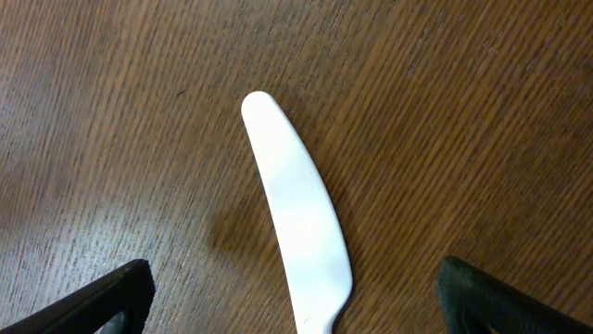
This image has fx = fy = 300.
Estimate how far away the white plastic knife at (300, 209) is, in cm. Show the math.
Actual size ≈ 2.1 cm
Opposite edges: (273, 217), (331, 202)
Size in the image = √((331 - 273)² + (217 - 202)²) = 60 px
Distance from the camera = focal length · actual size / size in the image = 300 · 2.1 / 60 = 10.5 cm
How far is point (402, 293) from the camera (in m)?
0.101
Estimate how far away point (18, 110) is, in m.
0.114
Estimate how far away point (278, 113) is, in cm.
9.8
